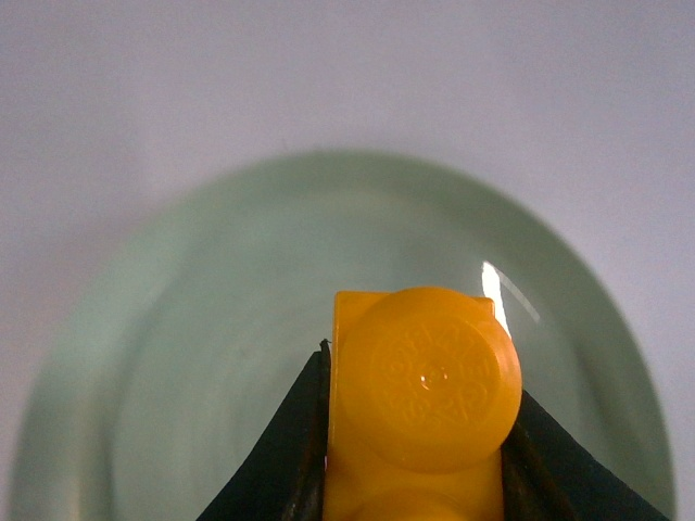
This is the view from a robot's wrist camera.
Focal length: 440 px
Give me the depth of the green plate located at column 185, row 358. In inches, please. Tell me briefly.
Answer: Roughly 5.5 inches.
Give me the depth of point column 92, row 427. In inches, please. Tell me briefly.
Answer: Roughly 5.1 inches.
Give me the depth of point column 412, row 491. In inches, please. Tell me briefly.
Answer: Roughly 2.7 inches.
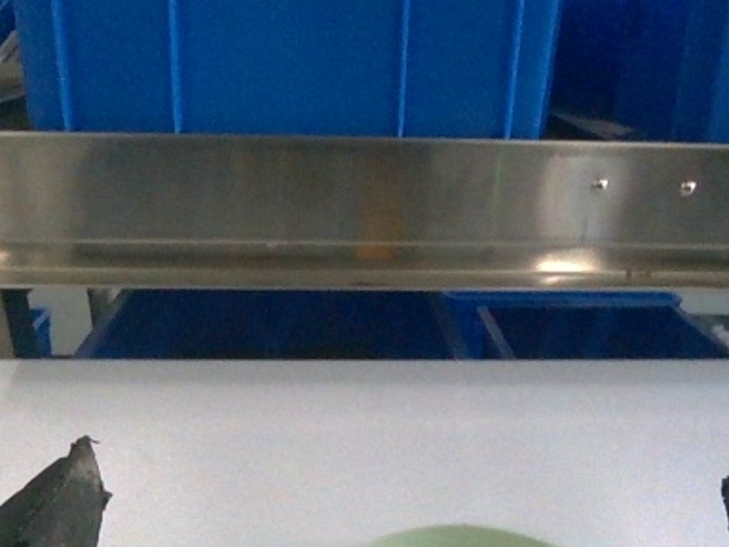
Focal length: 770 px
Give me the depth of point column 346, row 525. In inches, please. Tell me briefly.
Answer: Roughly 16.9 inches.
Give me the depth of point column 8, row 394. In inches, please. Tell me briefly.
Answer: Roughly 20.6 inches.
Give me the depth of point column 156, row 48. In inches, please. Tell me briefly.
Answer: Roughly 17.6 inches.
